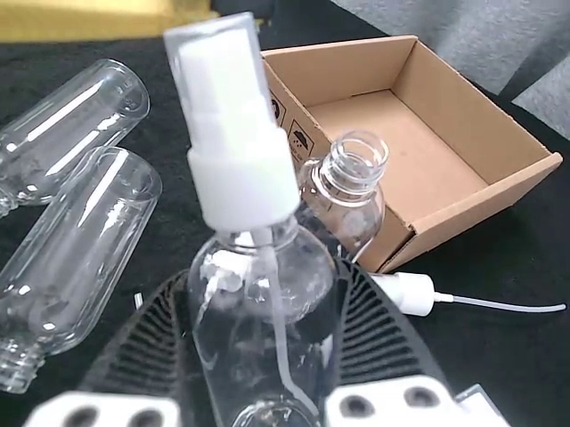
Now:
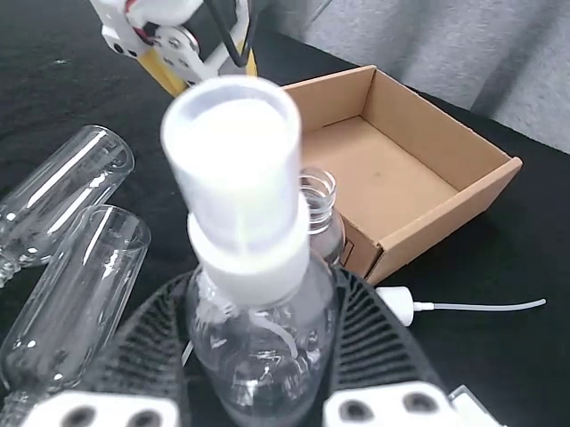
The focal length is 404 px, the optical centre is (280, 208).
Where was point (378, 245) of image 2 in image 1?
[410, 228]
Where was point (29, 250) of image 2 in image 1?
[29, 187]
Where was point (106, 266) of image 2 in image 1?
[110, 215]
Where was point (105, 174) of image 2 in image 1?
[116, 117]
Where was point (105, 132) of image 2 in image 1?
[121, 69]
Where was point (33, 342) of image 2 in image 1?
[26, 288]
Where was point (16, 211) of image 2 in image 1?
[17, 142]
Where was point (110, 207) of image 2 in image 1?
[121, 150]
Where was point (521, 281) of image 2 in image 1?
[543, 283]
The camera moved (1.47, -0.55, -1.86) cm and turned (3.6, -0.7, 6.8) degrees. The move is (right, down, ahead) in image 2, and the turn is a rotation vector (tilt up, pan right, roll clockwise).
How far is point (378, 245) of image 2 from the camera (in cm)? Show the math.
Same point in image 1: (410, 228)
Lens distortion: small
Corrected for the turn = (410, 228) rotated by (-3.6, 0.7, -6.8) degrees = (419, 238)
Parallax in x = 419 - 378 = 41 px
Pixels from centre = 419 - 280 = 139 px
Depth = (focal length * move right - pixels from centre * move ahead) / parallax = (404 * 1.47 - 139 * (-1.86)) / 41 = (593.88 - (-258.54)) / 41 = 852.42 / 41 = 20.8 cm
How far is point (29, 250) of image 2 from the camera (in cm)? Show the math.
Same point in image 1: (29, 187)
Lens distortion: small
Corrected for the turn = (29, 187) rotated by (-3.6, 0.7, -6.8) degrees = (36, 242)
Parallax in y = 242 - 250 = -8 px, too small to triangulate
Estimated depth ≈ 22.0 cm
